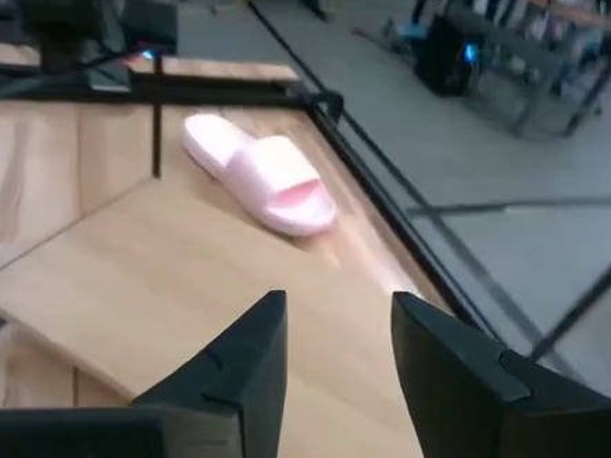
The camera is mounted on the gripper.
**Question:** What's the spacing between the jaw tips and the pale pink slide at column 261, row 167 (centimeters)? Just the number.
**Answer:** 42.1

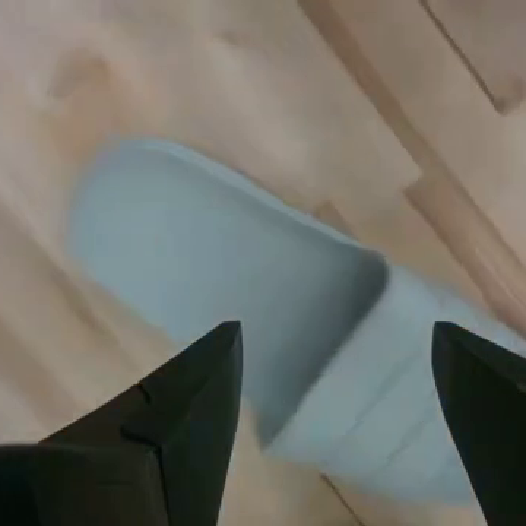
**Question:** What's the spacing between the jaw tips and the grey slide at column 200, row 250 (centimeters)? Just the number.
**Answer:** 14.9

